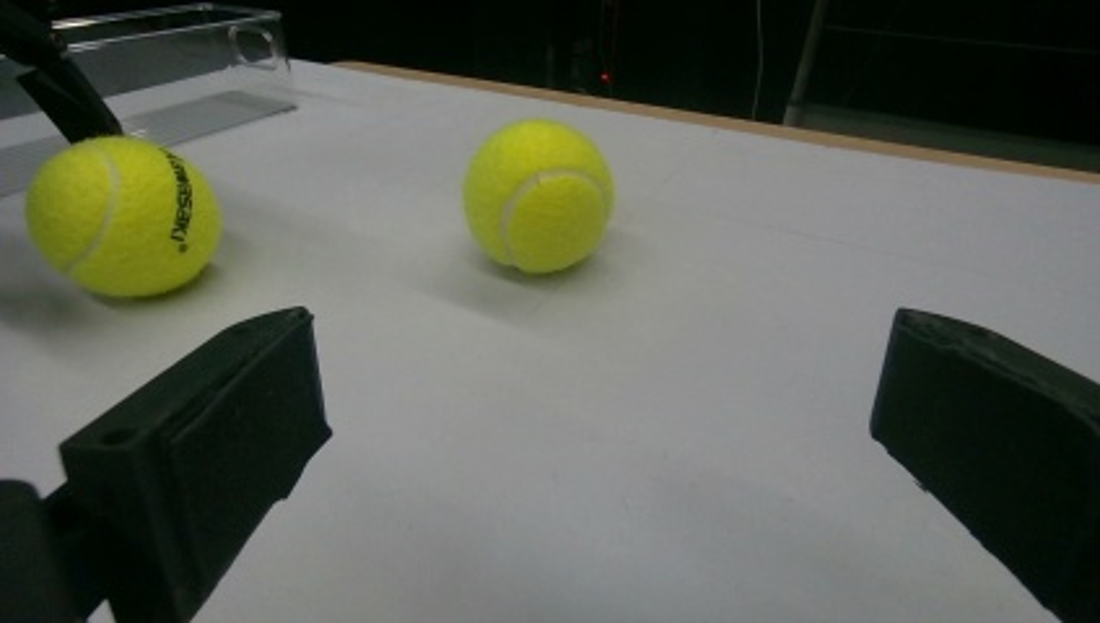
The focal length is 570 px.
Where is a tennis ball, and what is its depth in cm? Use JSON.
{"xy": [123, 214], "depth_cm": 21.2}
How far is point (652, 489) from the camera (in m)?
0.168
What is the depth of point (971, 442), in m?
0.076
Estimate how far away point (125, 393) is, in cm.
19.8
